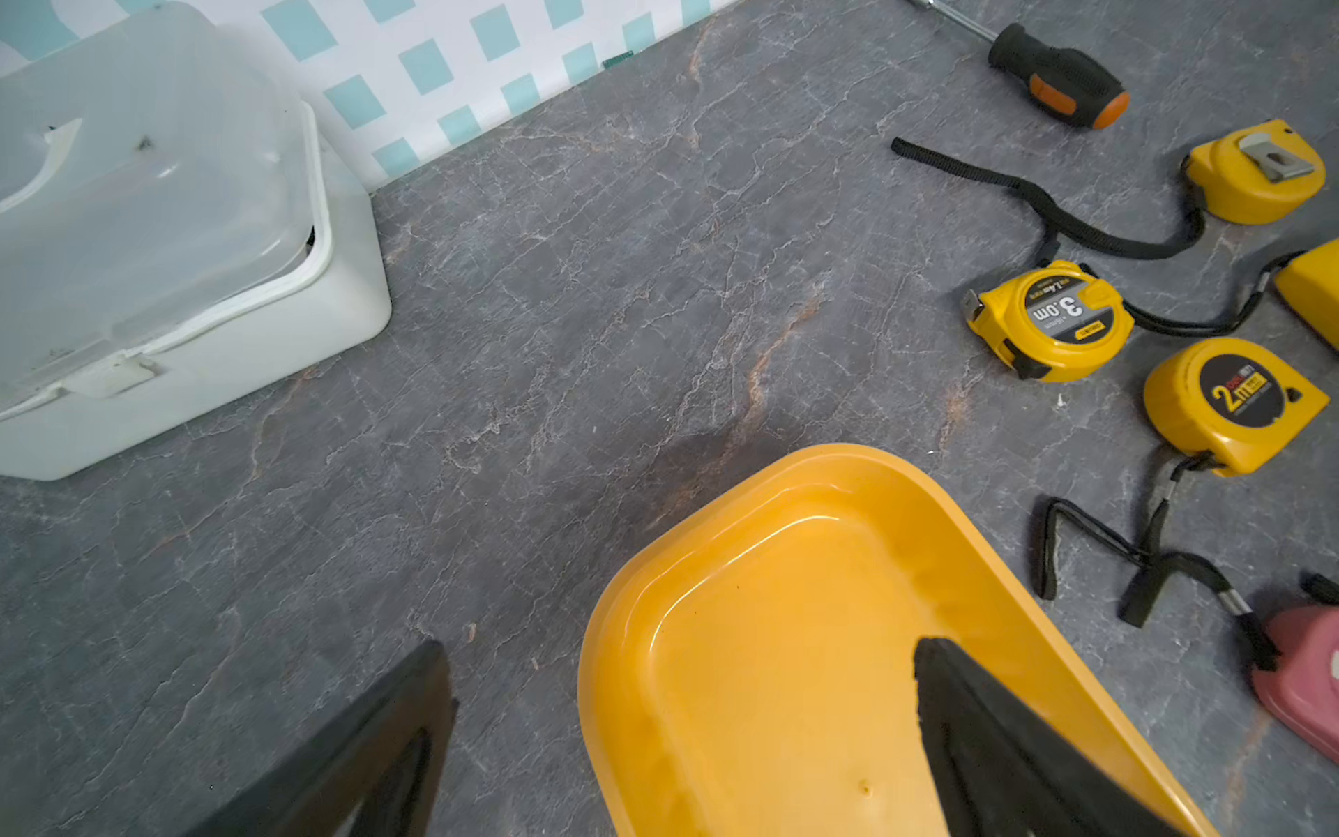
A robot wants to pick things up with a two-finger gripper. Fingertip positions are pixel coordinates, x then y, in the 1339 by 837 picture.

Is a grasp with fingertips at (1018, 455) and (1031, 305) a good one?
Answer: No

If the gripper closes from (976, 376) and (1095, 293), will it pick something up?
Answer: Yes

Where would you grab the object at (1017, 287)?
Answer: [[980, 285], [1107, 388]]

